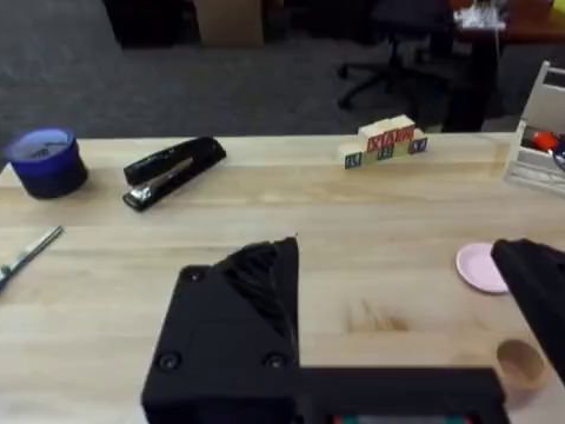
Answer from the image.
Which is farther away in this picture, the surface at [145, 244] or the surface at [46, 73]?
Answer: the surface at [46, 73]
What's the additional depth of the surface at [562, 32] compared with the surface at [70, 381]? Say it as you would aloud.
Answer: ninety-three centimetres
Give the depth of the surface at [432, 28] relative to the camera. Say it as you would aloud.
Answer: two hundred twenty-two centimetres
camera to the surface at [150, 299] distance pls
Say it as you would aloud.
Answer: fifty-three centimetres
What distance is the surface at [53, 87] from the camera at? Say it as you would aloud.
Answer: two hundred ninety-three centimetres
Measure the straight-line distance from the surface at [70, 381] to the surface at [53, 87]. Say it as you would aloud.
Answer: two hundred ninety-six centimetres
